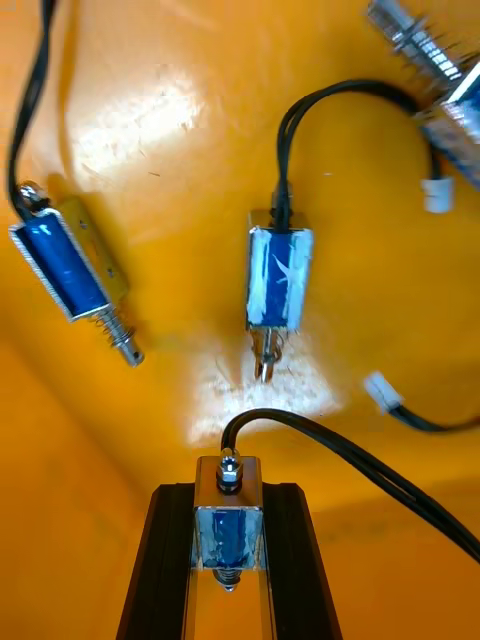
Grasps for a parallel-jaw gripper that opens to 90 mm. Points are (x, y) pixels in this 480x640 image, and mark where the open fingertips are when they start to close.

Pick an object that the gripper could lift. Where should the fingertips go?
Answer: [[208, 281], [339, 286]]

